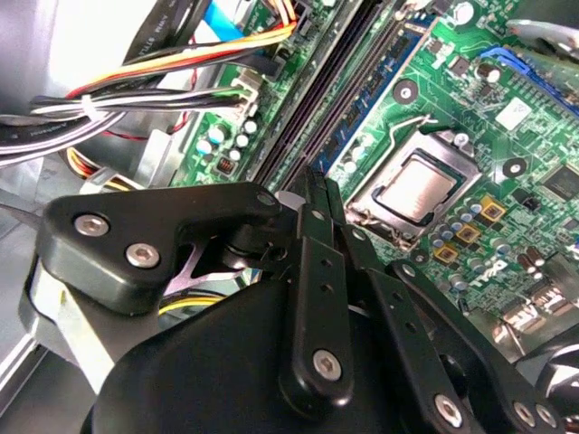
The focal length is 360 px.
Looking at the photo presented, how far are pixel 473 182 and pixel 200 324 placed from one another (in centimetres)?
17.3

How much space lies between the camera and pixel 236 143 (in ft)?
0.598

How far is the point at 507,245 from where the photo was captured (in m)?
0.210

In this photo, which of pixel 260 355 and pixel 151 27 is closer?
pixel 260 355

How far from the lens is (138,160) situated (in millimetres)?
216

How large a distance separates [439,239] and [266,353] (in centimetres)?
17.1

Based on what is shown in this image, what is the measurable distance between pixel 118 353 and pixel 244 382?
0.024 metres

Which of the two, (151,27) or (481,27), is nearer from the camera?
(151,27)

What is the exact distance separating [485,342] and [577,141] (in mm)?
141

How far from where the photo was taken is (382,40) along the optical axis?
0.158 m

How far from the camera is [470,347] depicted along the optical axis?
97 millimetres

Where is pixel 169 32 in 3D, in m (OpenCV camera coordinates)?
(-0.040, -0.061, 0.119)

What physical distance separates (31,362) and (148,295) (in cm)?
16.1

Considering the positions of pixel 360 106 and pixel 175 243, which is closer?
pixel 175 243

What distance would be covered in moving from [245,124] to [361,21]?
69 mm

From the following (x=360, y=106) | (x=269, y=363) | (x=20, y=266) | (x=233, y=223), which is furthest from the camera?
(x=360, y=106)

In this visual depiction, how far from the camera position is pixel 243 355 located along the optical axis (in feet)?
0.221

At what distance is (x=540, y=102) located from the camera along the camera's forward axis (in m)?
0.171

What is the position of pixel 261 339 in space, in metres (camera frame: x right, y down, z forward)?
(-0.005, 0.026, 0.073)

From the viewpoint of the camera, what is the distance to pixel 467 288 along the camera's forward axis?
0.785 feet

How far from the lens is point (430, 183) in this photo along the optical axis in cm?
19.2

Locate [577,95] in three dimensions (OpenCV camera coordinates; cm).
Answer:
(11.2, -4.6, 13.7)

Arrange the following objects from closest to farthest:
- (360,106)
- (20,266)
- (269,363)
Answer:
(269,363) → (20,266) → (360,106)
